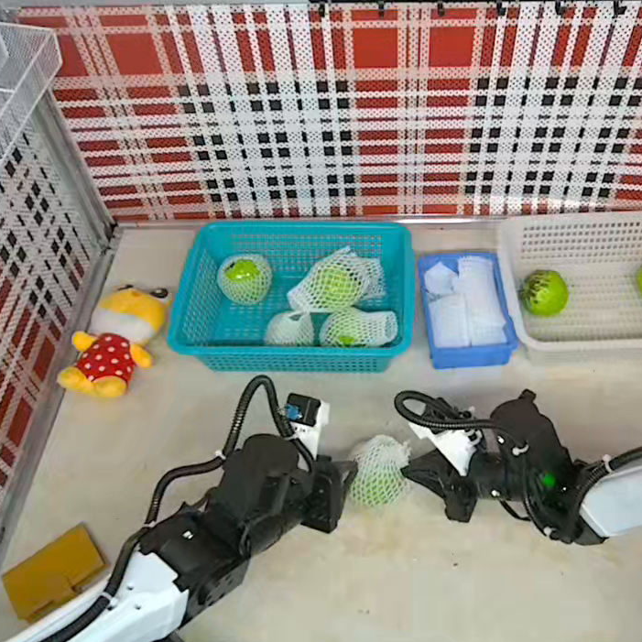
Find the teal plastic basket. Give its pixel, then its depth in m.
(301, 296), 0.997 m
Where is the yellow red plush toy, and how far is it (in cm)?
(131, 317), 103.4 cm
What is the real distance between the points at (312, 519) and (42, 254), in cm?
66.4
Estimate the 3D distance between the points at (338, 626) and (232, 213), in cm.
76.4
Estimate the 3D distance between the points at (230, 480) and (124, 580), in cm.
11.8
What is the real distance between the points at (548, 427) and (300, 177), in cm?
69.2
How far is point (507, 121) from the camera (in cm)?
112.4
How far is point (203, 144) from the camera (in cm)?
115.2
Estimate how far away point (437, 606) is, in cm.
82.0
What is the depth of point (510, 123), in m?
1.131
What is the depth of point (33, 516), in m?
0.906
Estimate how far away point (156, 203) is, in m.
1.255
